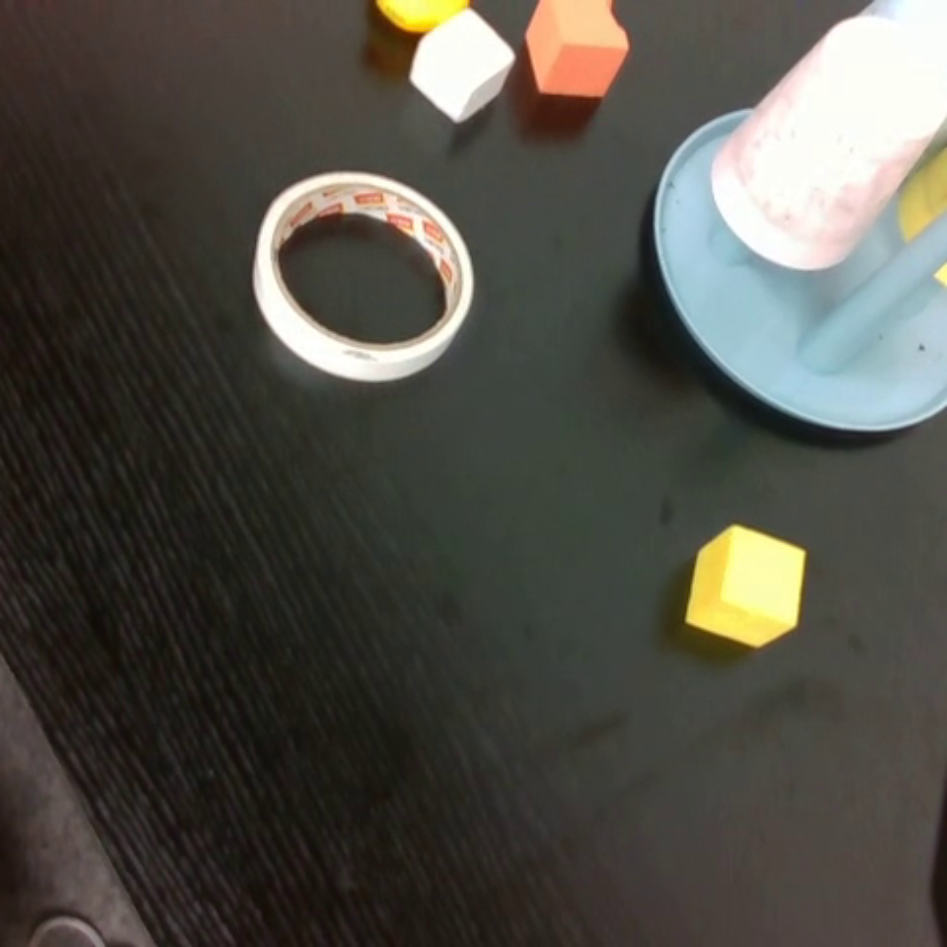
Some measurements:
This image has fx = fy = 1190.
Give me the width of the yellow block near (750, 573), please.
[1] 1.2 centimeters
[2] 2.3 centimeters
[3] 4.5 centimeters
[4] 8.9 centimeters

[3] 4.5 centimeters

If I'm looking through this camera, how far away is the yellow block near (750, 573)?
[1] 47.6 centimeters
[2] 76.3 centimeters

[1] 47.6 centimeters

